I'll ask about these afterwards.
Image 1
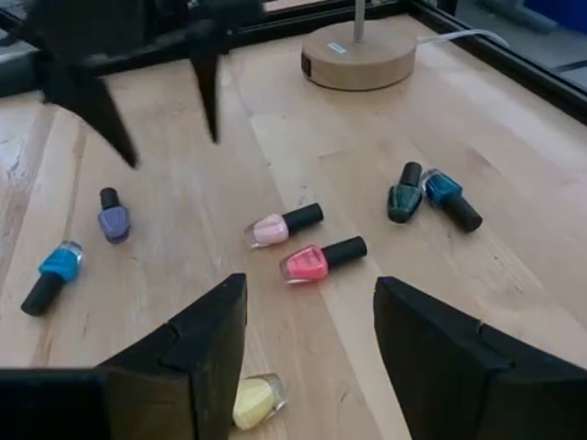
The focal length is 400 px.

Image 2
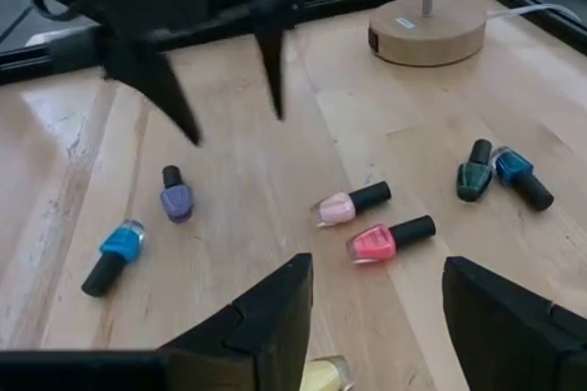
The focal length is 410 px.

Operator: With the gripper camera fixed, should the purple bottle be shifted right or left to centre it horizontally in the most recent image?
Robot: Right
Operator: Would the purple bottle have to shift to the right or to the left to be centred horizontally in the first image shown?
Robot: Right
